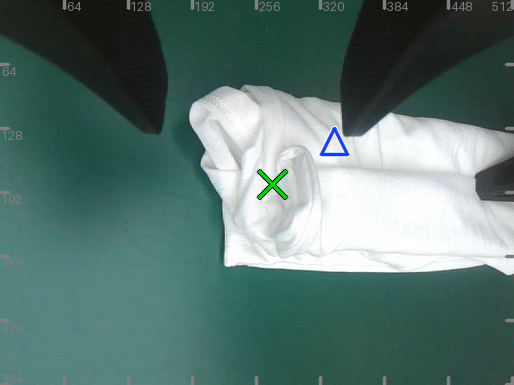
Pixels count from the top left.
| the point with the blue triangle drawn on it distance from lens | 25.8 centimeters |
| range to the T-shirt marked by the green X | 24.1 centimeters |
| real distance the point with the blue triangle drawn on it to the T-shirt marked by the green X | 5.3 centimeters |
